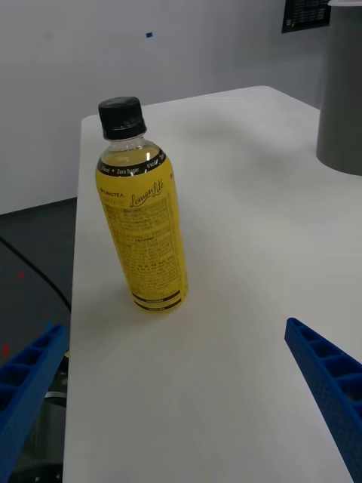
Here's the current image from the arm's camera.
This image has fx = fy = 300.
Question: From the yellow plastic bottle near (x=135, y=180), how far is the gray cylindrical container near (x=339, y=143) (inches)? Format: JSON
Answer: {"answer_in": 16.3}

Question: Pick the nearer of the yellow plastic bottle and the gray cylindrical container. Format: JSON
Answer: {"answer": "yellow plastic bottle"}

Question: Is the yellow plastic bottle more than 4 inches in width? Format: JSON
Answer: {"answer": false}

